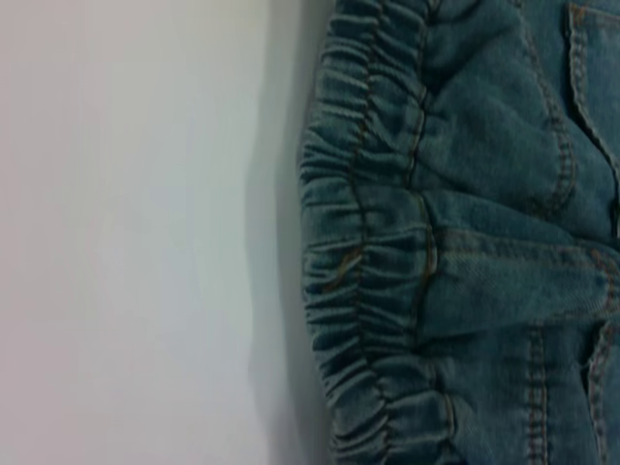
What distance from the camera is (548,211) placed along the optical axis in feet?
0.783

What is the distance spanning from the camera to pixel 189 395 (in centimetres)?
17.7

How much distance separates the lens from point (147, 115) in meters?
0.182

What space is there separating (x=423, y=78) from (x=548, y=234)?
79 mm

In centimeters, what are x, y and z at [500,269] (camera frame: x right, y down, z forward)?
(7.1, 1.2, 21.4)

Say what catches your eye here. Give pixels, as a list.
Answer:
- ruffled band (367,262)

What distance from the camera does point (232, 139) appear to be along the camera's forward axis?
195 mm

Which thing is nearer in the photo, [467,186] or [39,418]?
[39,418]

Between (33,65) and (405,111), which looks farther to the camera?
(405,111)

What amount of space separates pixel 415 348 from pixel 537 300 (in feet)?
0.170

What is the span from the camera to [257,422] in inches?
7.34

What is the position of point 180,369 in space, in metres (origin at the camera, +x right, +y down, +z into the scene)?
(-0.037, 0.040, 0.177)

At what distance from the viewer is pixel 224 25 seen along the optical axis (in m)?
0.198

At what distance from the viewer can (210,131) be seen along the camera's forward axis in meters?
0.191

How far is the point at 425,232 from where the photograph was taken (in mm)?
205

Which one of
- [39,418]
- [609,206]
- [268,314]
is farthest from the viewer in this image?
[609,206]

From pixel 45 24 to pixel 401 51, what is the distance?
0.395 feet

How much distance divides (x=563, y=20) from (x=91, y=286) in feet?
0.780
